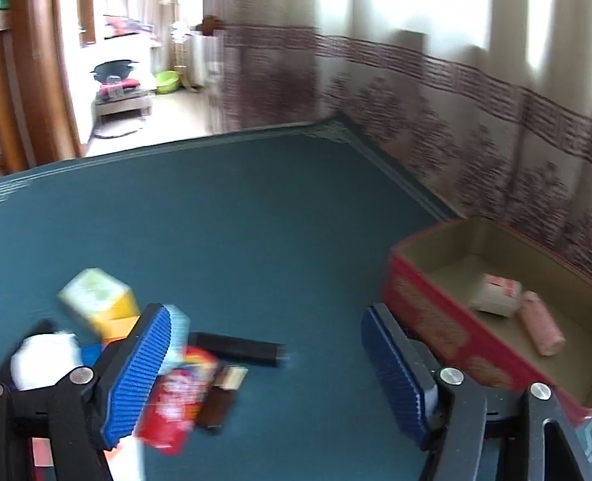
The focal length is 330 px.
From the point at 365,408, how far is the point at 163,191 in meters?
0.387

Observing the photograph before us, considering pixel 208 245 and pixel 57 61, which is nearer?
pixel 208 245

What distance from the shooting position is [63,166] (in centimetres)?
49.0

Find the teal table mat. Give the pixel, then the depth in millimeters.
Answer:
(242,212), 431 millimeters

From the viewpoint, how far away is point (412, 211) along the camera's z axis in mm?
464

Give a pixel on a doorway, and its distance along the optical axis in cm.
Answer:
(139, 21), 355.0 cm

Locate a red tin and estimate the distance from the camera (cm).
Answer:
[431, 325], 26.4 cm

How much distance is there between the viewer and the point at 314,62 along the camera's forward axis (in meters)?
0.633

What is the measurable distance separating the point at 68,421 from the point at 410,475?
241 mm

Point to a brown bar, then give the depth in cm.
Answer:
(220, 396), 22.6 cm

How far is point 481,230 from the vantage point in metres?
0.373

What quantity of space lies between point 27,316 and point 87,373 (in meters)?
0.302

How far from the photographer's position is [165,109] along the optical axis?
3.186m

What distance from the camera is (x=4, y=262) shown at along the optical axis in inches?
12.09

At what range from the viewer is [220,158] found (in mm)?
542

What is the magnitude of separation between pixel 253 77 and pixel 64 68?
80.13 inches

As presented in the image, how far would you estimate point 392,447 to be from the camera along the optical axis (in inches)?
8.42

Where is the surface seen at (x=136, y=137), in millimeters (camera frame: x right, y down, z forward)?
(-1392, -900, 2578)

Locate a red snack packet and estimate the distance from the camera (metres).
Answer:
(179, 402), 0.210 metres

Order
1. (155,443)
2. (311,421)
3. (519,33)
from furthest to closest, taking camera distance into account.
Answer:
(519,33)
(311,421)
(155,443)

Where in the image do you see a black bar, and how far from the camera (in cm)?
(239, 347), 26.2 cm

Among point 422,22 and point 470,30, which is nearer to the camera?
point 470,30

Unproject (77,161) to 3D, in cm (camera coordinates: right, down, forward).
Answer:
(-40.4, -14.4, 50.9)
